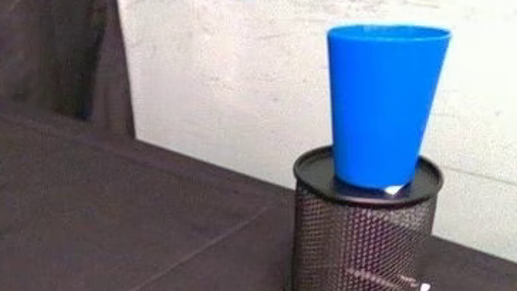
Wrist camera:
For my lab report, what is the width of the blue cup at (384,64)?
Roughly 50 mm.

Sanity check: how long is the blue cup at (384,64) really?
Roughly 95 mm at its longest.

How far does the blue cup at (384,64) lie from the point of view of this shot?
It's roughly 275 mm from the lens.

